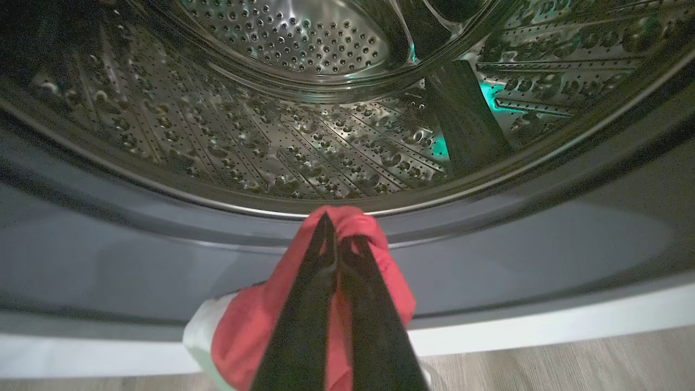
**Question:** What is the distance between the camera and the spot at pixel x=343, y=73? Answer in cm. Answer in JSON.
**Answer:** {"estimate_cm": 41.8}

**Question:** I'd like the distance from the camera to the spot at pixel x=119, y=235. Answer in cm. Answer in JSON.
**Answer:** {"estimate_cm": 14.9}

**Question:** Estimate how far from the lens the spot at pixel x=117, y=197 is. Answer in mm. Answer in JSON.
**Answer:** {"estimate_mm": 155}

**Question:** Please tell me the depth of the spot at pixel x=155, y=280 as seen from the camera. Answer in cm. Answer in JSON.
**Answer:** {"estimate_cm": 15.3}

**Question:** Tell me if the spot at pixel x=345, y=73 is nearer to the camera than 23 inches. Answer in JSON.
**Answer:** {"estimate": true}

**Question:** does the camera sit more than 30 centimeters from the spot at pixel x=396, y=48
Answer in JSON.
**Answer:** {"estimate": true}

